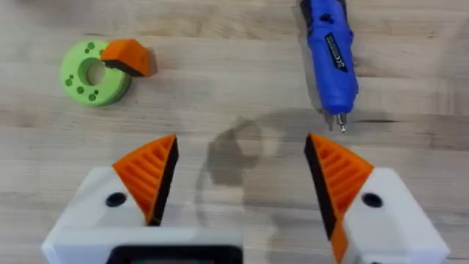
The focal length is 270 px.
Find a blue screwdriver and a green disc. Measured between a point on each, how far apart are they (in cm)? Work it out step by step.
Blue screwdriver: pixel (325, 12), depth ≈ 32.2 cm
Green disc: pixel (101, 94), depth ≈ 35.3 cm
Offset in the image plane ≈ 30.0 cm
Depth offset = 35.3 - 32.2 = 3.1 cm
Total distance = √(offset in the image plane² + depth offset²) = √(30.0² + 3.1²) = 30.2 cm
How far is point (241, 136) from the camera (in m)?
0.362
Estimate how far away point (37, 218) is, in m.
0.375
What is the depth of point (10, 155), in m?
0.379
